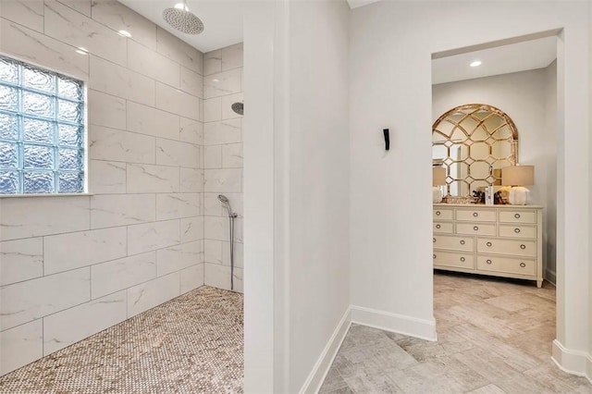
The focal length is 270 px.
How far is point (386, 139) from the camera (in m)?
2.18
